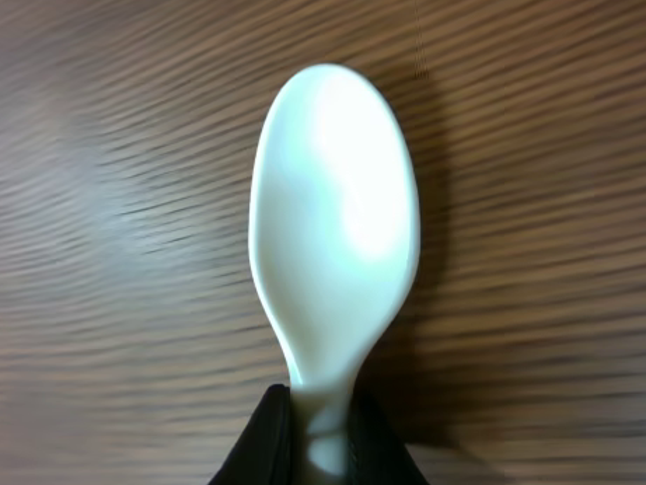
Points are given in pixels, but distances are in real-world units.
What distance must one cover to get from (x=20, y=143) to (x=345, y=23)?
0.092m

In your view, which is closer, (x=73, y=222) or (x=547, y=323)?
(x=547, y=323)

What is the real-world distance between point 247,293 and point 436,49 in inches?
2.50

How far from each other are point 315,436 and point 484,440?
0.115 feet

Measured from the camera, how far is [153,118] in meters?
0.105

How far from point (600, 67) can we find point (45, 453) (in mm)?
168

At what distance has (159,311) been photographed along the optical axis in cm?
11.2

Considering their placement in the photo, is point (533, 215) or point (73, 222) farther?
point (73, 222)

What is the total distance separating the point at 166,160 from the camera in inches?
4.14

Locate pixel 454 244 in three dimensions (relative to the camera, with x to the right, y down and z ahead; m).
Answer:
(0.025, 0.000, 0.087)

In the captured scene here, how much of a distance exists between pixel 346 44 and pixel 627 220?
60 millimetres

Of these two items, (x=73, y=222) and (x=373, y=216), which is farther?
(x=73, y=222)

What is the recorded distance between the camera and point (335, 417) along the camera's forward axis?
0.081 m

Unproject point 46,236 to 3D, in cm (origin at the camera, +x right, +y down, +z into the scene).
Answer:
(-7.4, -0.2, 12.0)

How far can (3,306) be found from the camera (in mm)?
130

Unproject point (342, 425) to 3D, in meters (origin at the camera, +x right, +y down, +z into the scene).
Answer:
(0.004, 0.033, 0.082)

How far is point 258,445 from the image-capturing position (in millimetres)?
67

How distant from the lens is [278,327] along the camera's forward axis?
0.086 meters

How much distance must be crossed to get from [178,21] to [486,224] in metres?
0.078

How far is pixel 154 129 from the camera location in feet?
0.344

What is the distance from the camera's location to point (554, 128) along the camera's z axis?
0.079 m
